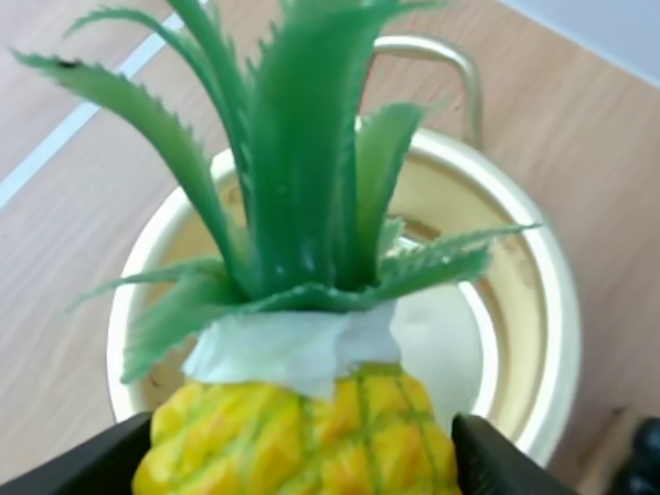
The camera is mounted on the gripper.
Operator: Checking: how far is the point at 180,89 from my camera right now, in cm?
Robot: 34.3 centimetres
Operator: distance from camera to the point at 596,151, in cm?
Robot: 28.4 centimetres
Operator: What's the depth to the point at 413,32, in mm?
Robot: 329 millimetres
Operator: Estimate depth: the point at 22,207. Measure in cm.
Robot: 33.4 centimetres
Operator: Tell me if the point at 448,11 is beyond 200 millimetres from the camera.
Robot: yes
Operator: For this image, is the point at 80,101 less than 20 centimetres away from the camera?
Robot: no
